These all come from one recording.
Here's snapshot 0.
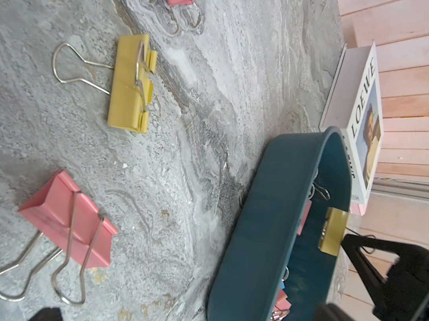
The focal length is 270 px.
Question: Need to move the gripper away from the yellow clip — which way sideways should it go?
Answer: right

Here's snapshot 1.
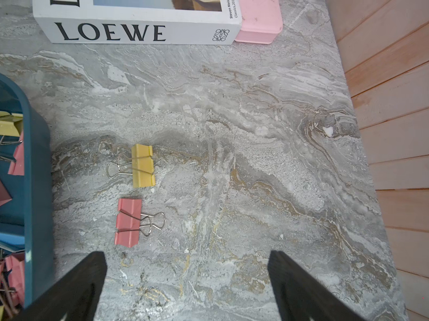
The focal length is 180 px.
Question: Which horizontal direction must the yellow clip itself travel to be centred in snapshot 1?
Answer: right

